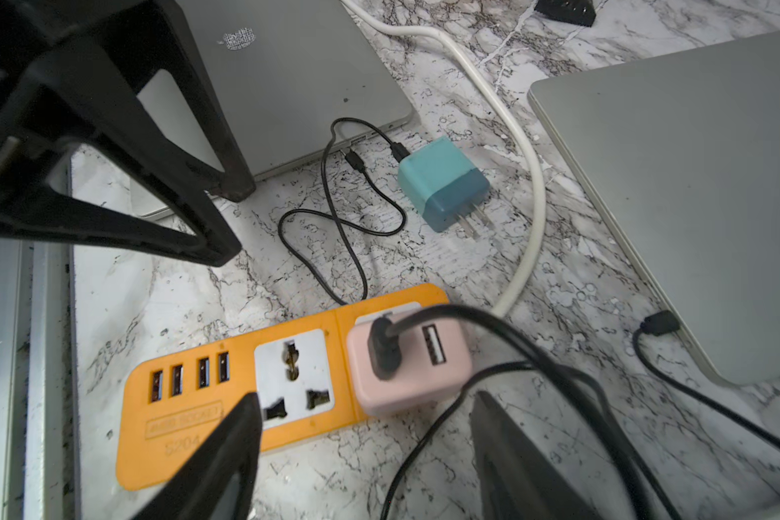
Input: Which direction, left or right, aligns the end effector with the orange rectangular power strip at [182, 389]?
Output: Left
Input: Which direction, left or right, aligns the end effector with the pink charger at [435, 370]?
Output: Right
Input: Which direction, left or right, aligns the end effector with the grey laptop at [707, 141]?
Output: Right
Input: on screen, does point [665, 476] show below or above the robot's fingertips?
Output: Below
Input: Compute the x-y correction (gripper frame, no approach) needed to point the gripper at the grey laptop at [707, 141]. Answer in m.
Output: Right by 0.234 metres and up by 0.031 metres
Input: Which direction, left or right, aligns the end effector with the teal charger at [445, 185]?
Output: Right
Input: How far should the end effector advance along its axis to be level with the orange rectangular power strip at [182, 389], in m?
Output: 0.044 metres
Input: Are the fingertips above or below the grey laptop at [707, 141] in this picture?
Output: Below
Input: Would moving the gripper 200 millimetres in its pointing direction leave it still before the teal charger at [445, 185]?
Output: No
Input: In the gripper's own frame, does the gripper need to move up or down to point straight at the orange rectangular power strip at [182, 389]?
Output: Down
